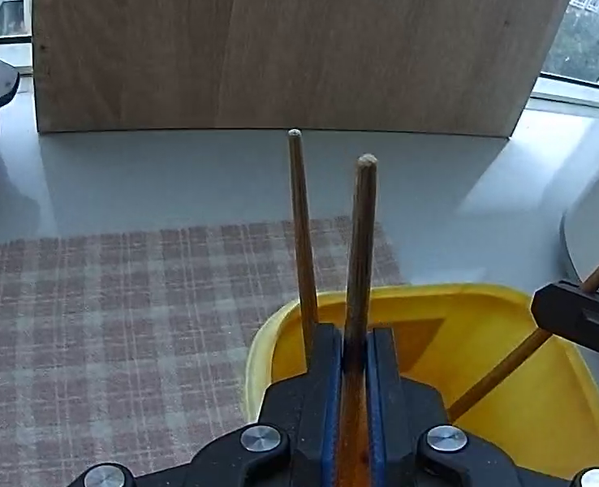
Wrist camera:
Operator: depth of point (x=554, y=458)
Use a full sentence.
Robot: The distance from the camera to point (x=554, y=458) is 0.19 metres.
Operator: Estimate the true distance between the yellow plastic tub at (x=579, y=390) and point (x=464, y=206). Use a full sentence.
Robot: The yellow plastic tub at (x=579, y=390) and point (x=464, y=206) sit about 0.31 metres from each other.
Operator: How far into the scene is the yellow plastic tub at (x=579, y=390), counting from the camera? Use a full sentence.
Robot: From where the picture was taken, the yellow plastic tub at (x=579, y=390) is about 0.19 metres away.
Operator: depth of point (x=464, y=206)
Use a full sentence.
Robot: From the lens, point (x=464, y=206) is about 0.48 metres away.
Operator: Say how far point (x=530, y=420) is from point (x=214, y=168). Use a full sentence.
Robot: The distance separating point (x=530, y=420) and point (x=214, y=168) is roughly 0.32 metres.
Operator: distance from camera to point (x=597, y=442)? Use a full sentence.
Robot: Point (x=597, y=442) has a depth from the camera of 0.17 metres.
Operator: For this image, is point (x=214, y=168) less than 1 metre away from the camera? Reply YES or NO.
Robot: YES
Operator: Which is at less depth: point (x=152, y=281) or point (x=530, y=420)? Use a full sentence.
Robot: Looking at point (x=152, y=281) and point (x=530, y=420), the camera sits closer to point (x=530, y=420).
